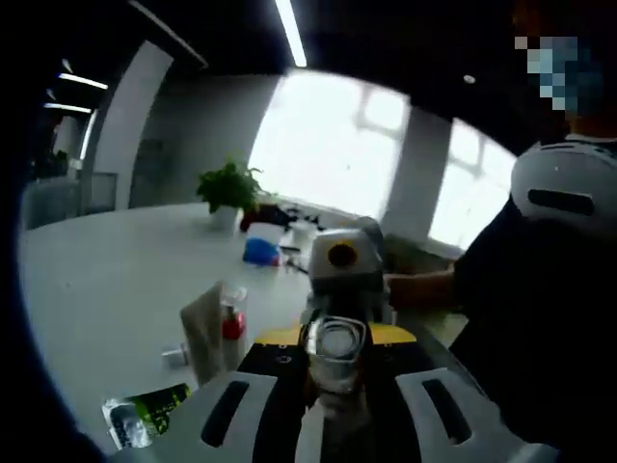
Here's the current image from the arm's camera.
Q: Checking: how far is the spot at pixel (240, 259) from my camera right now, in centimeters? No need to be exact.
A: 66 cm
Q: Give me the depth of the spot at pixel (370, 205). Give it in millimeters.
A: 2274 mm
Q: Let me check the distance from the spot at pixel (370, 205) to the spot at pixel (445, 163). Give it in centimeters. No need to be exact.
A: 106 cm
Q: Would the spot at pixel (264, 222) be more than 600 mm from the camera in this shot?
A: yes
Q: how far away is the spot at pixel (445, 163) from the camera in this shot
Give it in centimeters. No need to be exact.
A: 200 cm
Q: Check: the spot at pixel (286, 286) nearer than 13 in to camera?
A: no
